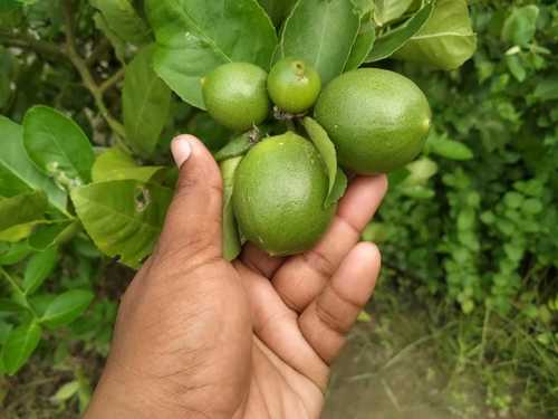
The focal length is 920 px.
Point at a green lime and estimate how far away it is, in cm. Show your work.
Position in the image: (282, 196)
Opposite edges: (280, 135), (284, 255)
Apparent size = √((284 − 280)² + (255 − 135)²) = 120 px
Physical size ≈ 5.3 cm
Distance = focal length × physical size ÷ apparent size = 920 × 5.3 ÷ 120 = 40.6 cm
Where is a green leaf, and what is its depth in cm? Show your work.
Position in the image: (144, 103)
Opposite edges: (144, 48), (146, 155)
Apparent size = √((146 − 144)² + (155 − 48)²) = 107 px
Physical size ≈ 5.2 cm
Distance = focal length × physical size ÷ apparent size = 920 × 5.2 ÷ 107 = 44.7 cm
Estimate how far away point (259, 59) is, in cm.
42.1
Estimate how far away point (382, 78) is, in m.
0.400
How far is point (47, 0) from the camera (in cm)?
50.5
